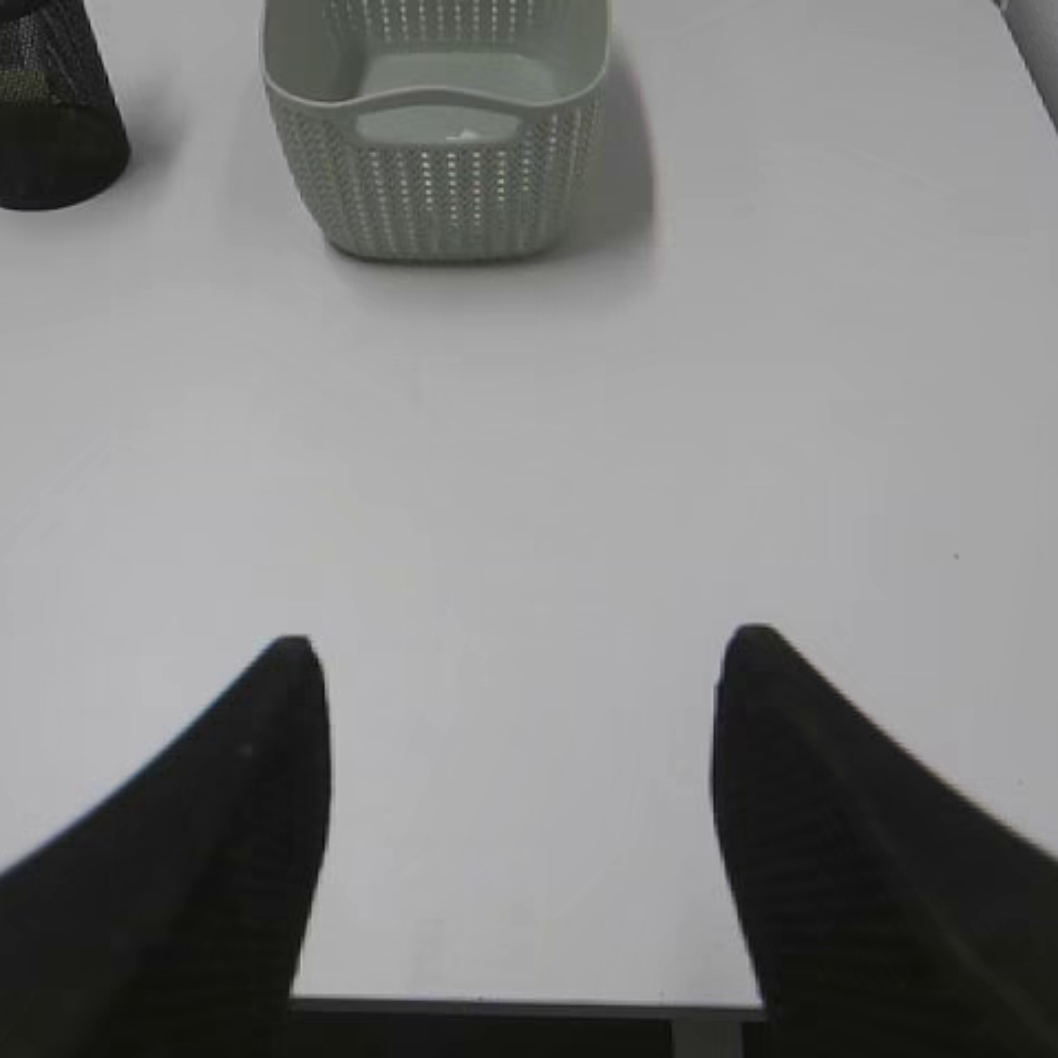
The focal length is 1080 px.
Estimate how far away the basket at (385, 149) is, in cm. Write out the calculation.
Actual size ≈ 13.0 cm
Opposite edges: (277, 130), (597, 130)
Size in pixels = 597 - 277 = 320 px
Distance = focal length × actual size / size in pixels = 1080 × 13.0 / 320 = 43.9 cm
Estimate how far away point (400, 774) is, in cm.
34.1
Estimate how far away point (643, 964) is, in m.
0.307
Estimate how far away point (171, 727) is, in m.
0.350
